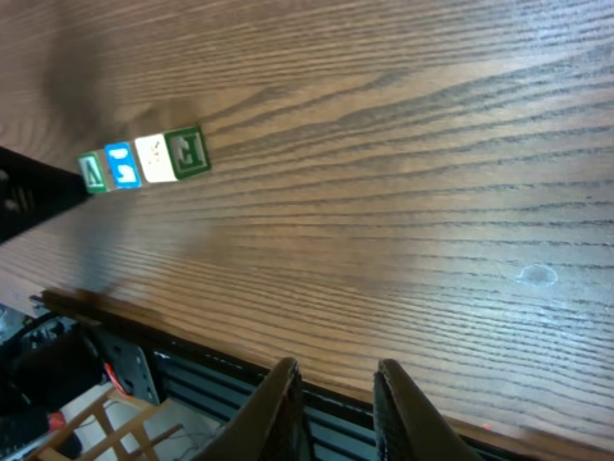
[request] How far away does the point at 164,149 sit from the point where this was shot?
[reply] 257 millimetres
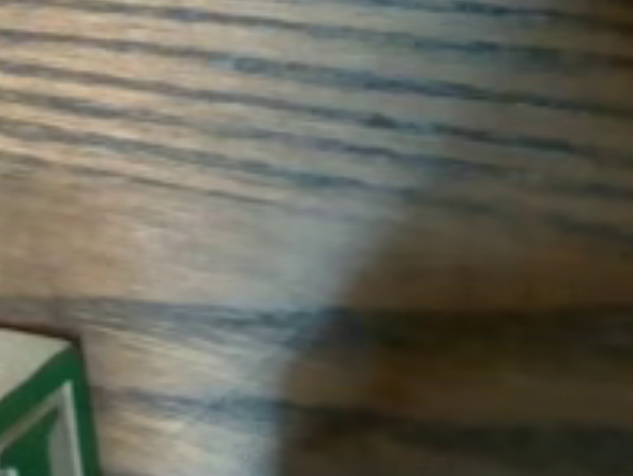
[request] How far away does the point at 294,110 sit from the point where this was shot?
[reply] 90 millimetres
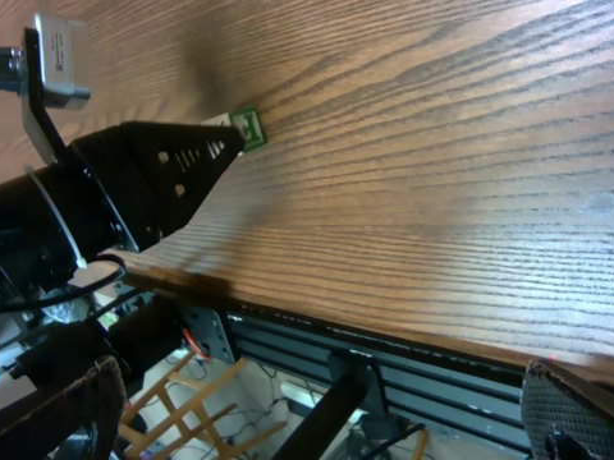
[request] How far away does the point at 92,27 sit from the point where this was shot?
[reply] 391 millimetres
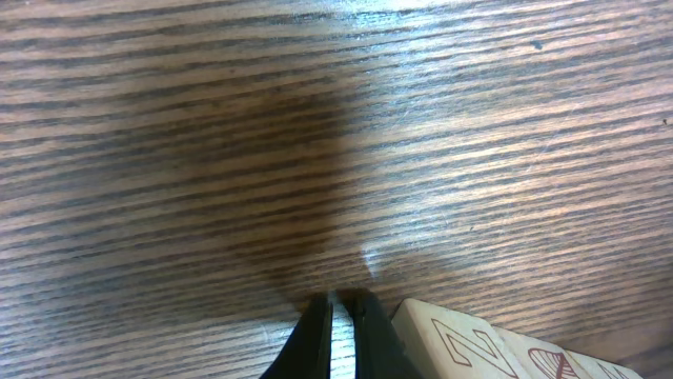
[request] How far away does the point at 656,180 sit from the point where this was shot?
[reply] 95 millimetres
